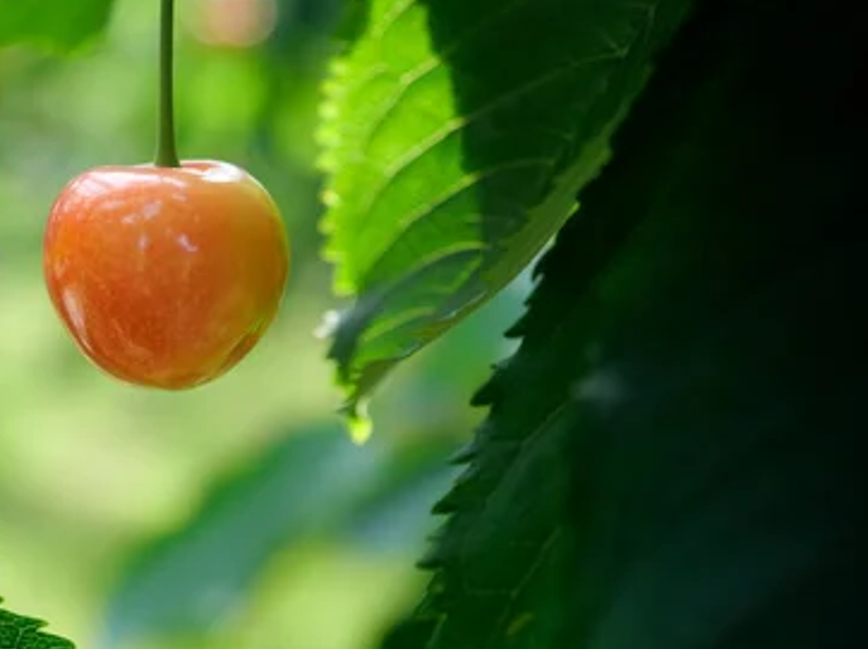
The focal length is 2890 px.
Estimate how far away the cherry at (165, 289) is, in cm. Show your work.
Endpoints: (42, 267), (288, 267)
Real size ≈ 2.2 cm
Size in the image = 288 - 42 = 246 px
Distance = focal length × real size / size in the image = 2890 × 2.2 / 246 = 25.8 cm
